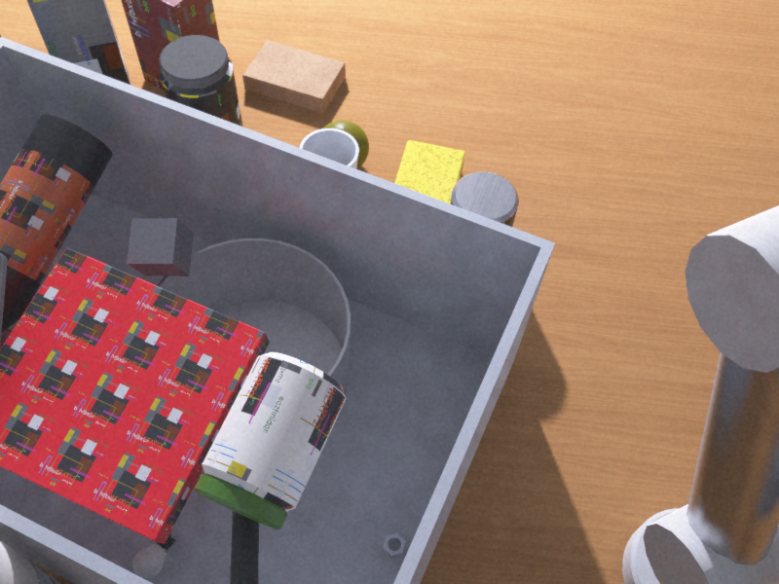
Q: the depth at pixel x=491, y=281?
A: 76.7 cm
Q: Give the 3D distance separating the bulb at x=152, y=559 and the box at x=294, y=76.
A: 64.7 cm
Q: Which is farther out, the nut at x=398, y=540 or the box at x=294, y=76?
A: the box
